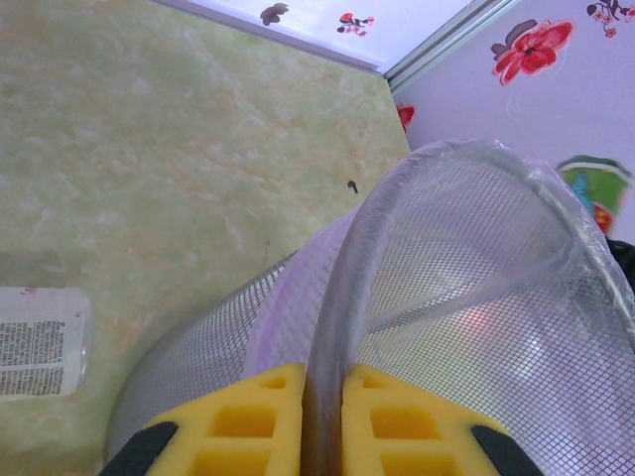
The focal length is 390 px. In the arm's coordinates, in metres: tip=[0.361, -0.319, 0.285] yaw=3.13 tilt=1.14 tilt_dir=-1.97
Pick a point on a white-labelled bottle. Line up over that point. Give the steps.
White-labelled bottle: pixel (39, 340)
Where the gripper would land: (321, 359)
Offset right in the picture ≈ -0.045 m
Offset up in the picture ≈ 0.029 m
Picture right, in the arm's axes = (cos(yaw), sin(yaw)) = (cos(3.13), sin(3.13)) = (-1.000, 0.012)
Picture up, in the arm's axes = (-sin(yaw), cos(yaw)) = (-0.012, -1.000)
Move = offset right × picture right + offset up × picture up = -0.045 × (-1.000, 0.012) + 0.029 × (-0.012, -1.000) = (0.045, -0.030) m
New position = tip + move = (0.361, -0.319) + (0.045, -0.030) = (0.406, -0.349) m
Length of the move = √(0.045² + (-0.030)²) = 0.054 m
Lined up before moving (within 0.02 m)? 0.054 ≥ 0.02, so no
